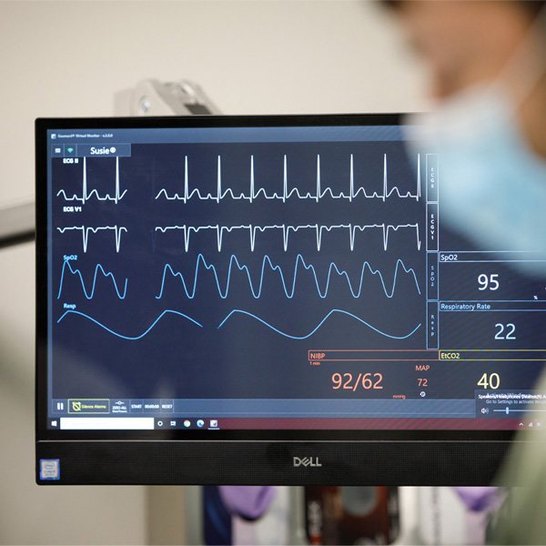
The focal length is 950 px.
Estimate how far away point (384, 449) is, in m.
0.874
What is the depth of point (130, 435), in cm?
87.6
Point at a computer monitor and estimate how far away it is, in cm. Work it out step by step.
Position in the image: (268, 308)
Edges: (39, 264), (541, 362)
Apparent size = sqrt((541 - 39)^2 + (362 - 264)^2) = 511 px
Actual size: about 47.2 cm
Distance from the camera = focal length * actual size / apparent size = 950 * 47.2 / 511 = 87.7 cm
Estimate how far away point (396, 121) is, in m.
0.878
